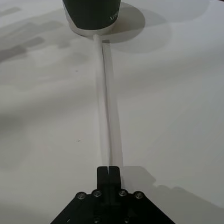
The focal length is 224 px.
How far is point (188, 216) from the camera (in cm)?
16.5
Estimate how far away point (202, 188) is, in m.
0.18
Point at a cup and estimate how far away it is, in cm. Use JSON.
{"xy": [91, 7], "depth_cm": 23.7}
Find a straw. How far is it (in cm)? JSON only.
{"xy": [102, 103], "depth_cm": 22.1}
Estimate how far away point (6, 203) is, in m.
0.17
